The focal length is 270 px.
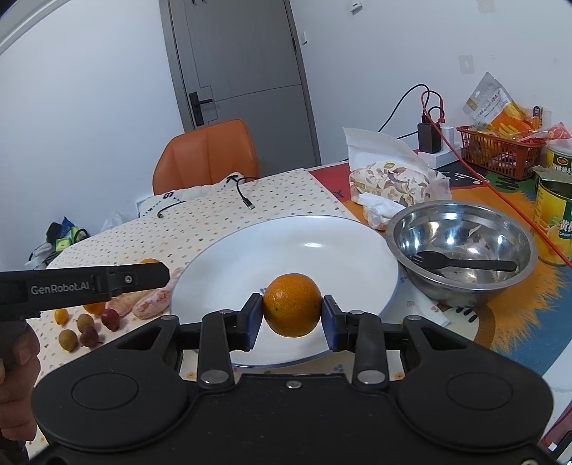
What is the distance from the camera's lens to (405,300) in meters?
0.208

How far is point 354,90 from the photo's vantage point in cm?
113.1

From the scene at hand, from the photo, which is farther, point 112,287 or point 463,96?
point 463,96

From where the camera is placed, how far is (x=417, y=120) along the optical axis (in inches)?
31.74

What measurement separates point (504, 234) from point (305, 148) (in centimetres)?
178.3

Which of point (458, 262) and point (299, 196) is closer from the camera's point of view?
point (458, 262)

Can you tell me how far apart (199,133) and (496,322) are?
43.97 inches

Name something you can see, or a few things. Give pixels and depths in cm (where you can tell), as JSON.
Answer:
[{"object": "red basket", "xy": [501, 150], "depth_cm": 40.7}, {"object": "larger orange", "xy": [292, 309], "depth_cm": 12.5}, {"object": "snack bag", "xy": [389, 182], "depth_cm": 34.3}, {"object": "steel bowl", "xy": [461, 246], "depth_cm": 23.8}, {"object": "kumquat", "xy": [61, 316]}]

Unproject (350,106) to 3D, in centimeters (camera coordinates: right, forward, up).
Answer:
(28.8, 123.1, 66.3)

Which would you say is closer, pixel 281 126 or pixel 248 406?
pixel 248 406

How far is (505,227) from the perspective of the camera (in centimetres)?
20.7

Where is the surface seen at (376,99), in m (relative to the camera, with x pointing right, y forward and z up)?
(0.352, 0.995, 0.582)

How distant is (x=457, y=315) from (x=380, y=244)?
9.8 cm

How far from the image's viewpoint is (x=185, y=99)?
4.871 feet

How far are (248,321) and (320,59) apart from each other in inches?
64.49

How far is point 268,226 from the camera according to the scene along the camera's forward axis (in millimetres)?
317

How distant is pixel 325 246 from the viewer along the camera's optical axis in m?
0.291

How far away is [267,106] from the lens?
1662 millimetres
